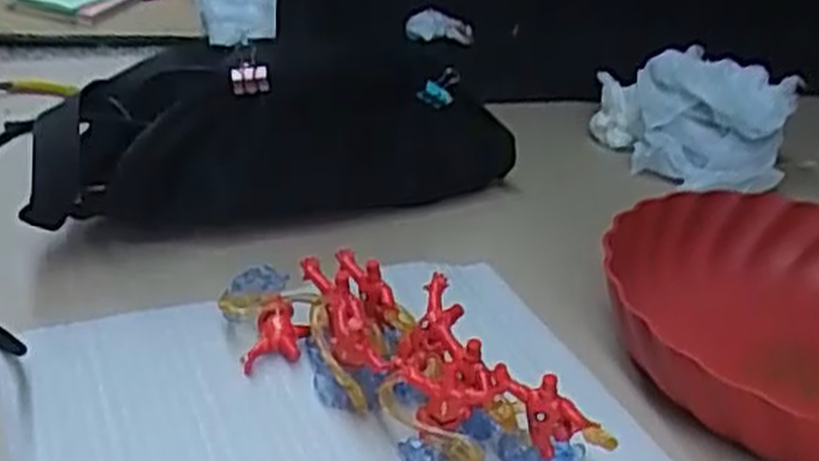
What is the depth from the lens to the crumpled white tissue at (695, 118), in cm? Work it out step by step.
Edges: (592, 115), (791, 115)
True size across the line of sight ≈ 15.5 cm
Size in the image = 791 - 592 = 199 px
Focal length ≈ 950 px
Depth = focal length × true size / size in the image = 950 × 15.5 / 199 = 74.0 cm
